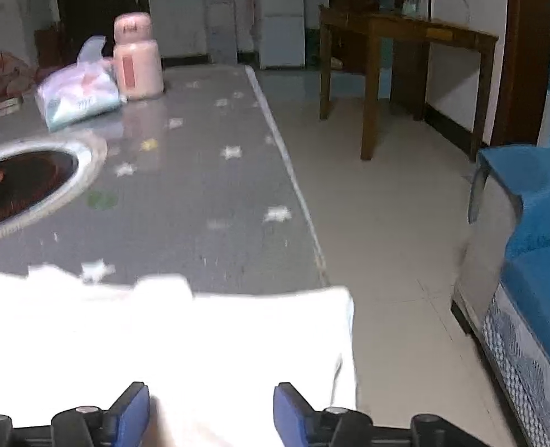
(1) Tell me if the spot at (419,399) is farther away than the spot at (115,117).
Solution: yes
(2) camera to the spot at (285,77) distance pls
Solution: ~13.2 ft
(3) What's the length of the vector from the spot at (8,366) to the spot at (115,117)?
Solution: ~1.7 ft
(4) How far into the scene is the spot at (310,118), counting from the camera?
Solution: ~9.3 ft
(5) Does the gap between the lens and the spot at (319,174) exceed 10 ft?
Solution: no
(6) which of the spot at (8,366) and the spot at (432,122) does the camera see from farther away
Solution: the spot at (432,122)
